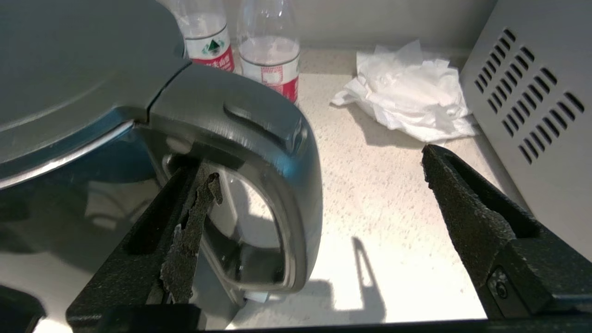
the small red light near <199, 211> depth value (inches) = No small red light in this image
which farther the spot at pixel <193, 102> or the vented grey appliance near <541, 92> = vented grey appliance near <541, 92>
